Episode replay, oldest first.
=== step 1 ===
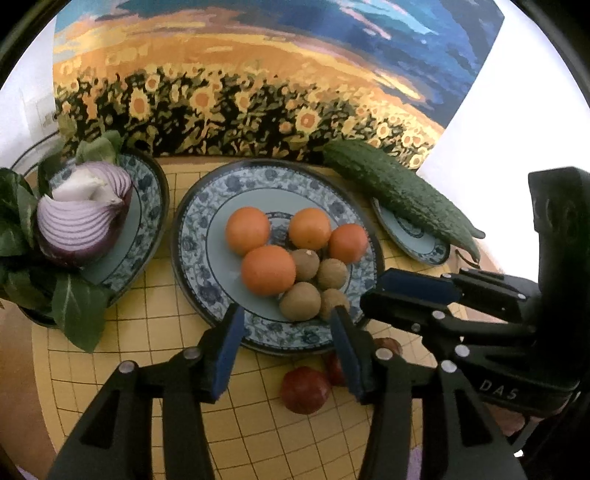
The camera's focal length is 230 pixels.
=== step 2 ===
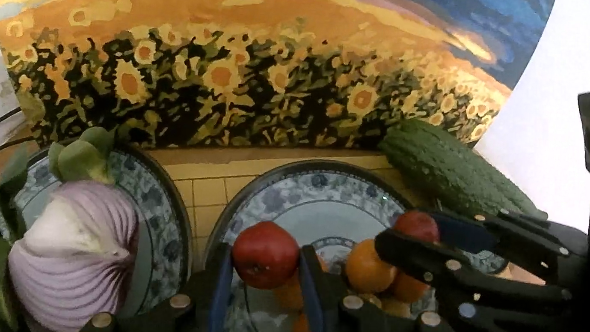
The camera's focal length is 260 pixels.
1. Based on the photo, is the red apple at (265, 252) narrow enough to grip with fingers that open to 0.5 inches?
no
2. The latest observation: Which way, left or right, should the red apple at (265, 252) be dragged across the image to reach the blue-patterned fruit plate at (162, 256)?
left
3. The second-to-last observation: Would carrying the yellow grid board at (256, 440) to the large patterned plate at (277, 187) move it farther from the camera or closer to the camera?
farther
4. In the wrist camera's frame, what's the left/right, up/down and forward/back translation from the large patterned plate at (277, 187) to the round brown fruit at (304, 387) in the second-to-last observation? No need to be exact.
1 inch to the right, 6 inches down, 4 inches back
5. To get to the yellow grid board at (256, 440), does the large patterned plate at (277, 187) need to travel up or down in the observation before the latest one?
down
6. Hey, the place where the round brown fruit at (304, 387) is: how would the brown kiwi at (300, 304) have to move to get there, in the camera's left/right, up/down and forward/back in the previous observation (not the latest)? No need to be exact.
0 inches to the right, 2 inches down, 1 inch back
